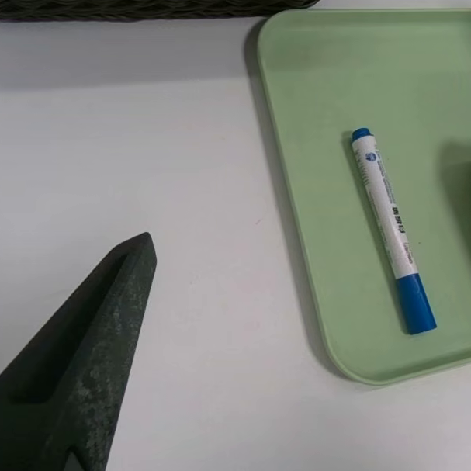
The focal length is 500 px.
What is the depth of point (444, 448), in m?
0.321
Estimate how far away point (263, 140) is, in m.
0.341
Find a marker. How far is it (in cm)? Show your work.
Position in the image: (391, 216)
Edge pixels: (356, 130), (423, 332)
Size in pixels = √((423 - 356)² + (332 - 130)²) = 213 px
Physical size ≈ 14.3 cm
Depth = focal length × physical size / size in pixels = 500 × 14.3 / 213 = 33.6 cm
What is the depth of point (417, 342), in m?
0.331
